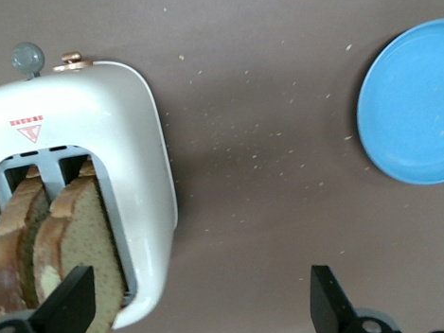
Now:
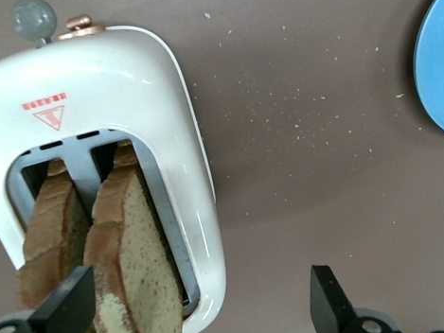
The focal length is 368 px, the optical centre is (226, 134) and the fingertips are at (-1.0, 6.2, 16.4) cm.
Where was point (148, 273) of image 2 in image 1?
[88, 259]
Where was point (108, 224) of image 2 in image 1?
[59, 216]
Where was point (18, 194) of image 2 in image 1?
[0, 189]
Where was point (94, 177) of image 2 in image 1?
[60, 181]
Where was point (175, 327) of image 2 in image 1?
[110, 309]
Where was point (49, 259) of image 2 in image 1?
[11, 237]
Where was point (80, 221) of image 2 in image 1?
[44, 214]
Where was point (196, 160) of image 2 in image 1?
[144, 176]
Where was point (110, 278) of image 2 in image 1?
[51, 255]
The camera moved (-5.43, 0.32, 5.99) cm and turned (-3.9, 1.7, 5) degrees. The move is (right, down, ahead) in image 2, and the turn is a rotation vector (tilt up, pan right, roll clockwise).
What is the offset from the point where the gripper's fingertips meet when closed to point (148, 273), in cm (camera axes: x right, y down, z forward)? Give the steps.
Same point in image 1: (88, 259)
Lens distortion: small
Corrected for the turn = (88, 259) rotated by (3.9, -1.7, -5) degrees = (89, 245)
Parallax in x = 89 - 148 = -59 px
Pixels from centre = 89 - 226 = -137 px
Depth = (focal length × move right - pixels from centre × move ahead) / parallax = (368 × (-5.43) - (-137) × 5.99) / (-59) = (-1998.24 - (-820.63)) / (-59) = -1177.61 / (-59) = 20.0 cm
Right of the camera = (x - centre x) × depth / focal length = (148 - 226) × 20.0 / 368 = -4.2 cm
Down from the camera = (y - centre y) × depth / focal length = (273 - 134) × 20.0 / 368 = 7.6 cm
From the fingertips = (right, down, depth) - fingertips = (-4.2, 7.6, 20.0) - (-1.0, 6.2, 16.4) = (-3.2, 1.4, 3.6) cm
Is that point where the fingertips would close? no
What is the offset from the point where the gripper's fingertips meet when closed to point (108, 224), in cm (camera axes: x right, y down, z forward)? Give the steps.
Same point in image 1: (59, 216)
Lens distortion: small
Corrected for the turn = (59, 216) rotated by (3.9, -1.7, -5) degrees = (55, 206)
Parallax in x = 55 - 108 = -53 px
Pixels from centre = 55 - 226 = -171 px
Depth = (focal length × move right - pixels from centre × move ahead) / parallax = (368 × (-5.43) - (-171) × 5.99) / (-53) = (-1998.24 - (-1024.29)) / (-53) = -973.95 / (-53) = 18.4 cm
Right of the camera = (x - centre x) × depth / focal length = (108 - 226) × 18.4 / 368 = -5.9 cm
Down from the camera = (y - centre y) × depth / focal length = (224 - 134) × 18.4 / 368 = 4.5 cm
From the fingertips = (right, down, depth) - fingertips = (-5.9, 4.5, 18.4) - (-1.0, 6.2, 16.4) = (-4.9, -1.7, 2.0) cm
Is that point where the fingertips would close? no
